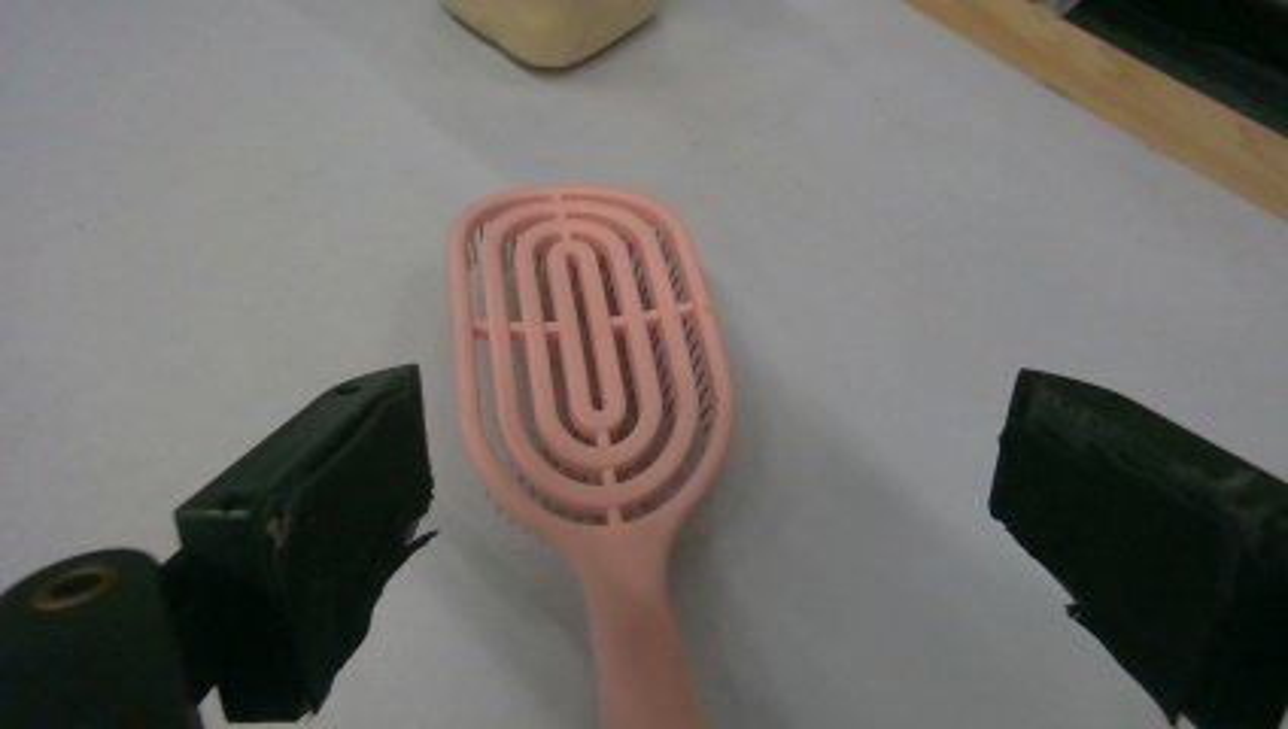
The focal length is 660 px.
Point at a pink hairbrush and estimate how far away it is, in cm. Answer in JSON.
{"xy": [593, 369], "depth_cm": 18.3}
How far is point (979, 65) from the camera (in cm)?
30.7
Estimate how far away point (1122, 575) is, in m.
0.071
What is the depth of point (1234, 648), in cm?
6.0
